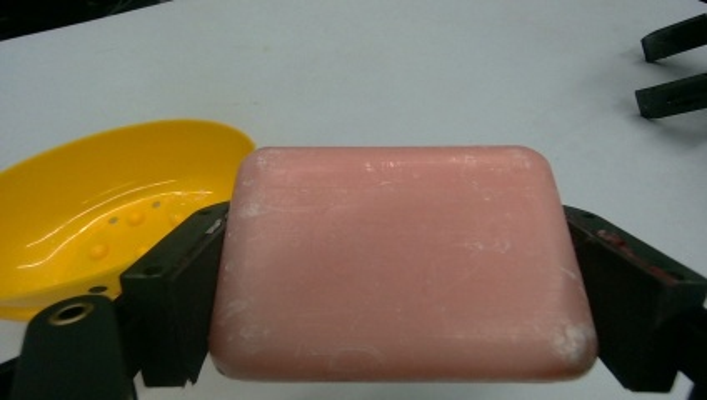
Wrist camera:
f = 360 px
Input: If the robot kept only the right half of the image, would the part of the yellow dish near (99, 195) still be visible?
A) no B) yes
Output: A
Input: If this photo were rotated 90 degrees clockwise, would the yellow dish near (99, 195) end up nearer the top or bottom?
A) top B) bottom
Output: A
